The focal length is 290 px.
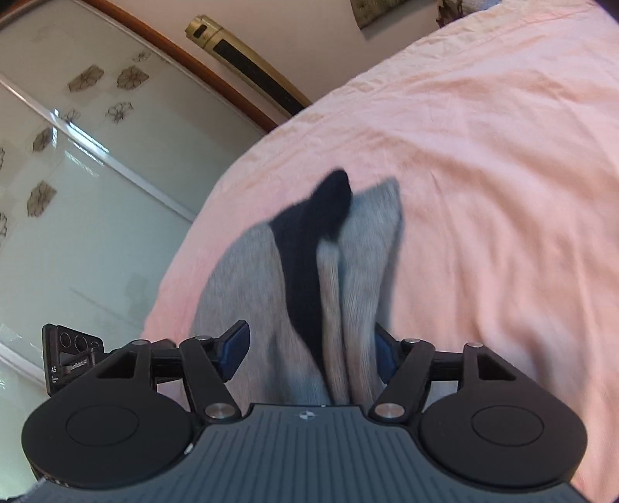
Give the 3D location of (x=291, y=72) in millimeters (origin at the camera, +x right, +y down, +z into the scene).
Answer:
(-73, -895, 1168)

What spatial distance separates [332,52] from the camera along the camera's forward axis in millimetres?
1049

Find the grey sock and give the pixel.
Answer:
[364,263]

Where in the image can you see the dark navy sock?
(305,252)

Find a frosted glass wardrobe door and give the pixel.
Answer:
(77, 174)

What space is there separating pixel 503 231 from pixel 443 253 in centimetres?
4.1

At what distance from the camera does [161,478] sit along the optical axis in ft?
0.12

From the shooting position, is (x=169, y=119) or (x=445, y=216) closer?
(x=445, y=216)

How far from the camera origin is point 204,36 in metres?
0.88

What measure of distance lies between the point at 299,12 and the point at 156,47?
79.7 centimetres

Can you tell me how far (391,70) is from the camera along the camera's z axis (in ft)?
1.25

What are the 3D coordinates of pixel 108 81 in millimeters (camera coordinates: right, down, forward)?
(-894, -804, 880)

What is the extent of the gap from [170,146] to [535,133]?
1261mm

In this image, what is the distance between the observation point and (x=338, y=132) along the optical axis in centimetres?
37.7

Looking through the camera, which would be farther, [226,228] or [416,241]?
[226,228]

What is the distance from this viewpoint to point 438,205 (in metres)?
0.18

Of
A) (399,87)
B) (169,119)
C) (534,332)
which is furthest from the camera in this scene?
(169,119)

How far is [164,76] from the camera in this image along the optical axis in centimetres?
110.4

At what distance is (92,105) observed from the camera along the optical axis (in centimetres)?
81.9

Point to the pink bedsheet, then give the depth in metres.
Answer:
[484, 174], 0.164 metres

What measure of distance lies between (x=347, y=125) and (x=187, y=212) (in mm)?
858
